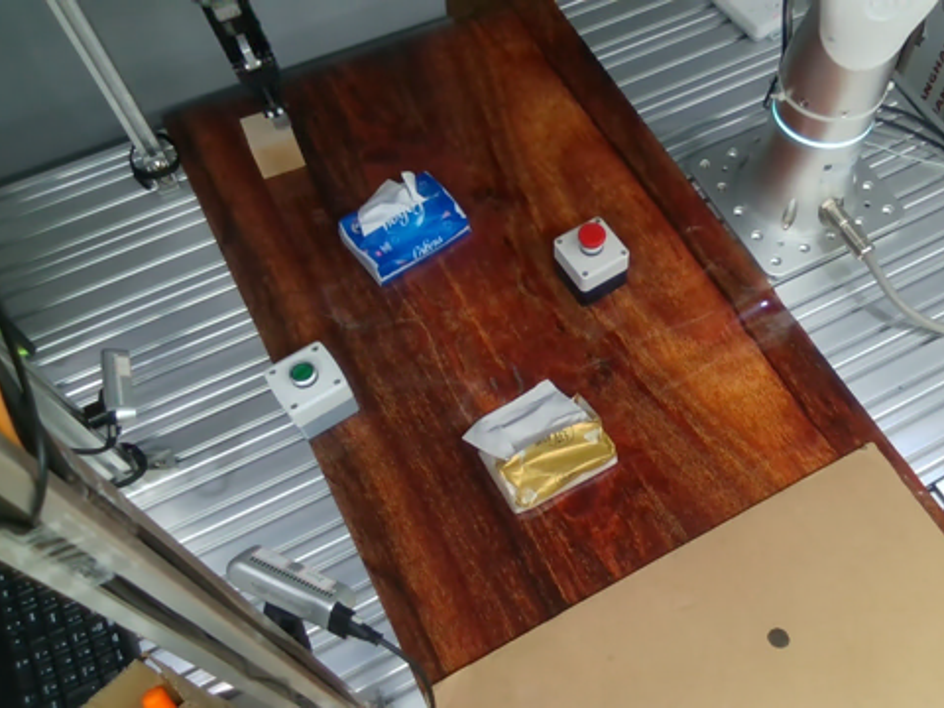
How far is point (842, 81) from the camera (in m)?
0.990
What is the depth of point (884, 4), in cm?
89.4
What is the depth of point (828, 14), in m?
0.912
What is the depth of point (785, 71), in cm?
104.3
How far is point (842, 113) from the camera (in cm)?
103.1
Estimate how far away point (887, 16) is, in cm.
90.7
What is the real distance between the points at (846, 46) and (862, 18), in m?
0.040
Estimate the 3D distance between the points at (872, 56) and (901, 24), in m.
0.047
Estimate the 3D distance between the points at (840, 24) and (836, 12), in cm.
1.7
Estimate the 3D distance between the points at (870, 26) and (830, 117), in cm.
13.5
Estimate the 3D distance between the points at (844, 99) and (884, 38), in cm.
9.1
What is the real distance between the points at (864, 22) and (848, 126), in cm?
16.1
